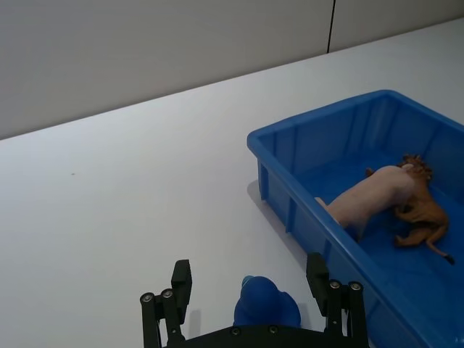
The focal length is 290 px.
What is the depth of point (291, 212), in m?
0.234
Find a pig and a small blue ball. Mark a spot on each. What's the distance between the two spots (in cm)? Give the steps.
Pig: pixel (373, 196), depth ≈ 21.8 cm
Small blue ball: pixel (264, 308), depth ≈ 17.4 cm
Difference across the image ≈ 10.9 cm
Depth difference = 21.8 − 17.4 = 4.4 cm
Total distance = √(difference across the image² + depth difference²) = √(10.9² + 4.4²) = 11.8 cm
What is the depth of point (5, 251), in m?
0.265
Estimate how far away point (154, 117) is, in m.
0.425
